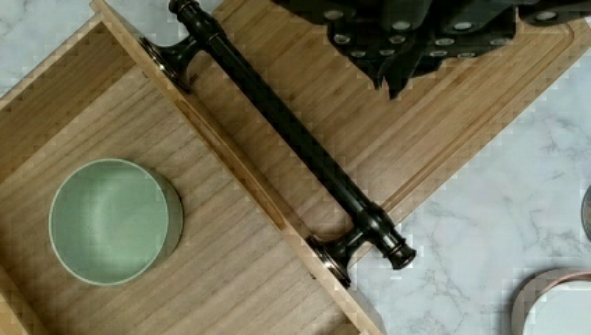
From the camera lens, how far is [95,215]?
16.84 inches

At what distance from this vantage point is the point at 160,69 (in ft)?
1.17

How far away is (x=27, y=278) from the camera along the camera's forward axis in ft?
1.43

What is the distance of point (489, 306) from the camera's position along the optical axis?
1.415 feet

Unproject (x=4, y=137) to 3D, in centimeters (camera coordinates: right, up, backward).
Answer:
(-28.0, 2.4, -40.5)

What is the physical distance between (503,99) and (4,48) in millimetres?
545

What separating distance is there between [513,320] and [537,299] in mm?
42

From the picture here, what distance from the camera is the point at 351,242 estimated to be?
358mm

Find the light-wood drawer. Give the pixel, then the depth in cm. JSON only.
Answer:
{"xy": [230, 265], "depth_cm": 42.4}

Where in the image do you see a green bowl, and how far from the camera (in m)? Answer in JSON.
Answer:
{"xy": [108, 221], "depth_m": 0.430}

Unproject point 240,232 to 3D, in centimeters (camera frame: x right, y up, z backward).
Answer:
(-6.1, -6.9, -42.6)

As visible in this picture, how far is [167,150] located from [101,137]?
0.236ft

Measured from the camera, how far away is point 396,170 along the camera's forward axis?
0.44 metres

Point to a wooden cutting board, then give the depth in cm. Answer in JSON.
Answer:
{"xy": [431, 131], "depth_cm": 43.7}

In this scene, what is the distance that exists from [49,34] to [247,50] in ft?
0.75

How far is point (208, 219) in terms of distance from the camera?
42.8 centimetres

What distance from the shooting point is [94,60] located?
40.6 centimetres
